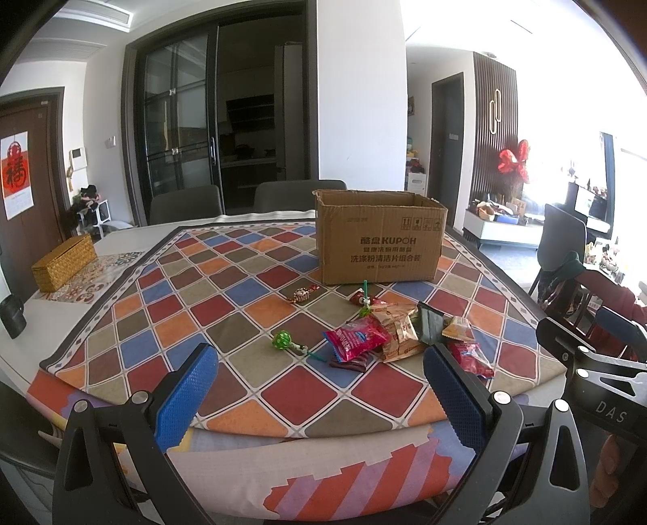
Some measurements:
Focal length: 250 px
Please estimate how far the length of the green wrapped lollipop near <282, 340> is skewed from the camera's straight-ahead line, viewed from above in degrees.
80°
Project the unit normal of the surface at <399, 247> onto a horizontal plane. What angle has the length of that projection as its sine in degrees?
89°
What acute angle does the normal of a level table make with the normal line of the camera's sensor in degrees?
63°
